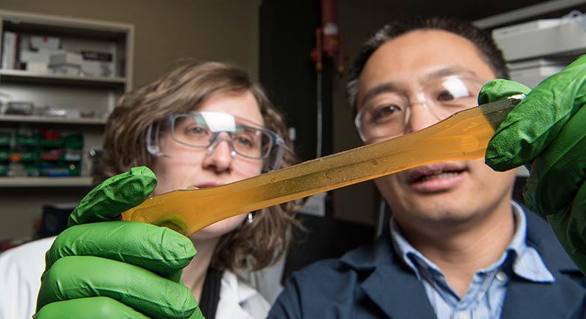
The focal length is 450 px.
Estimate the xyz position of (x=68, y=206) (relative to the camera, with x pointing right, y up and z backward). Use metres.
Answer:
(-1.65, -0.34, -3.29)

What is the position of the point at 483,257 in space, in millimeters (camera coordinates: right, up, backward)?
(514, -266, -1198)

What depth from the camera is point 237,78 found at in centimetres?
141

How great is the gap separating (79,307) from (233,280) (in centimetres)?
83

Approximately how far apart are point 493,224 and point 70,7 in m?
3.90

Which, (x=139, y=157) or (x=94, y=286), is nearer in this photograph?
(x=94, y=286)

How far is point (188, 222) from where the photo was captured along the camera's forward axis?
71 centimetres

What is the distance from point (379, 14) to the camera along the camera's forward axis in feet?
16.3

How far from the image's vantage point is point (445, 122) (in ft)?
1.96

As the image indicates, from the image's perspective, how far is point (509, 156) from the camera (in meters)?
0.57

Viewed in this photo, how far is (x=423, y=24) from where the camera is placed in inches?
53.8

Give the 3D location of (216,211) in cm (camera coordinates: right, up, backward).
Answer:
(-12, -8, -68)

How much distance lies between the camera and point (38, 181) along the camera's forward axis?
11.2 ft

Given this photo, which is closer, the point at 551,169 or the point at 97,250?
the point at 551,169

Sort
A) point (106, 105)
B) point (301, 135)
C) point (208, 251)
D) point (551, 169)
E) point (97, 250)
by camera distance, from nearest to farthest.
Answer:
1. point (551, 169)
2. point (97, 250)
3. point (208, 251)
4. point (301, 135)
5. point (106, 105)

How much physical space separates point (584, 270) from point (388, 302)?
0.54 m

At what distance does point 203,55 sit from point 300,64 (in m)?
1.35

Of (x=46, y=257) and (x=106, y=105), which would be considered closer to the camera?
(x=46, y=257)

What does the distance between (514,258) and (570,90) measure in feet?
2.28

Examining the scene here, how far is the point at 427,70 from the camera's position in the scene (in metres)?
1.18

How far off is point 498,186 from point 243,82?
804mm

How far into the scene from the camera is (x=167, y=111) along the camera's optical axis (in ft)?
4.30

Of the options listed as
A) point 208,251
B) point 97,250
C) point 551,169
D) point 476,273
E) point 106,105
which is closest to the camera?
point 551,169
